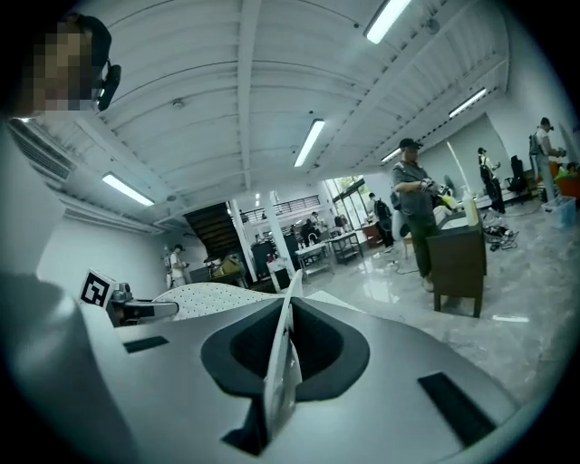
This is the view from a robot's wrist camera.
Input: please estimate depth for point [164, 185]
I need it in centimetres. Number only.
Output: 212.4
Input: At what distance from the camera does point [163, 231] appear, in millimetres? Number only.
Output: 3517
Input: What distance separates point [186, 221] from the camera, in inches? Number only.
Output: 156.6
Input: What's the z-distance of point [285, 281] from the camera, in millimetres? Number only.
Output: 2952
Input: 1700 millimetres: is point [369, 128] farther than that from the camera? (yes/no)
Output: yes
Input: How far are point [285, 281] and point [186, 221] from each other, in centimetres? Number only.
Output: 378.5
